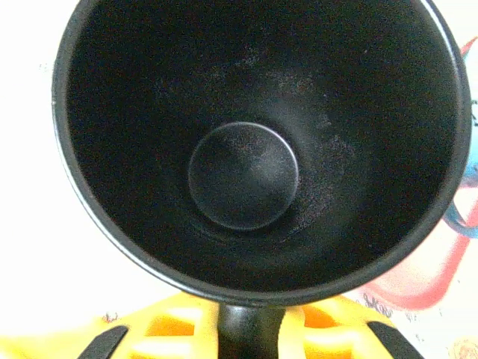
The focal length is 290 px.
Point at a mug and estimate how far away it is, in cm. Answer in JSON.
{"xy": [253, 142], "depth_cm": 13.2}
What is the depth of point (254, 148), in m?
0.13
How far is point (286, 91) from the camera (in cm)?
11.4
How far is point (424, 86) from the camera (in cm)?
7.2
